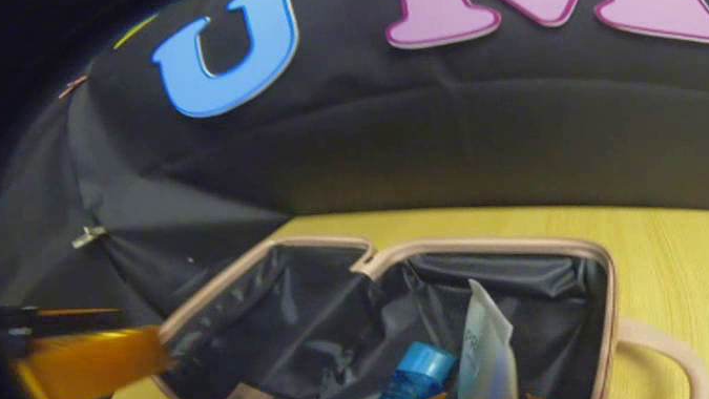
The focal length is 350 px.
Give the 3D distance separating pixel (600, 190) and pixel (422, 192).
about 25 centimetres
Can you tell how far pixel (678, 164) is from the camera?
about 25 centimetres
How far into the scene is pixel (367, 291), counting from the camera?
about 30 centimetres
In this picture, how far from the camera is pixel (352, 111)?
about 42 centimetres
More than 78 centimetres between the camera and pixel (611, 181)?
no
